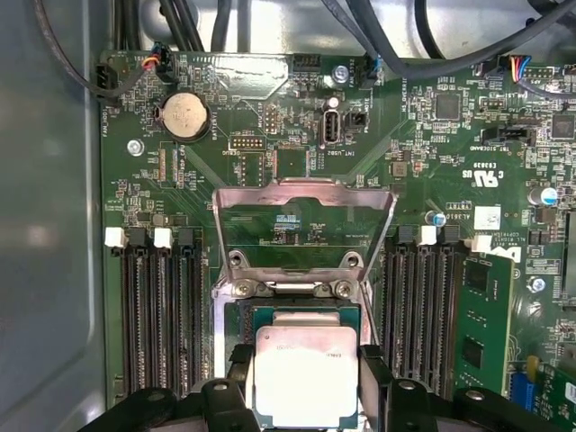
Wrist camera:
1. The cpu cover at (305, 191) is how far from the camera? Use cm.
16.9 cm
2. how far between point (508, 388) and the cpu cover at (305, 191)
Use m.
0.144 m
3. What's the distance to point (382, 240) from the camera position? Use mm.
172 mm
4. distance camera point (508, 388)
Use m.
0.180 m
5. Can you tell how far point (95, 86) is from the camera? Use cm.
14.3 cm
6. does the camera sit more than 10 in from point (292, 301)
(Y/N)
N
